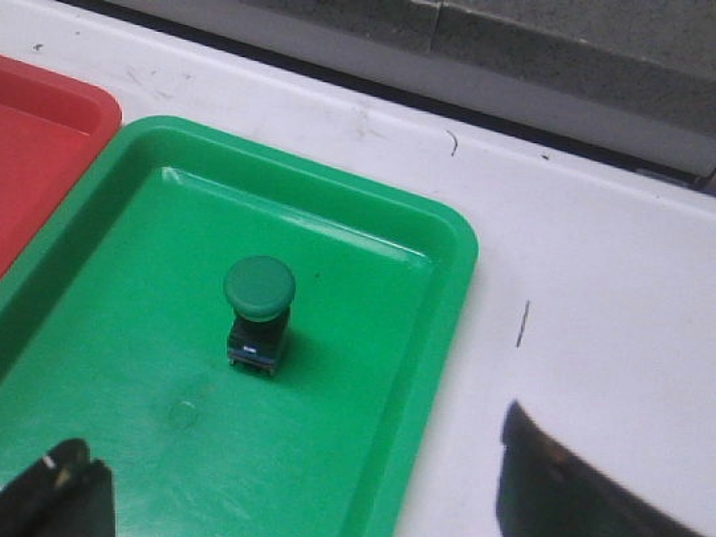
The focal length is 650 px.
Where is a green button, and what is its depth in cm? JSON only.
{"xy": [260, 281], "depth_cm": 33.8}
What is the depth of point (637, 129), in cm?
48.1
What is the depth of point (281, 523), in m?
0.350
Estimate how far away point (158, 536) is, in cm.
34.4
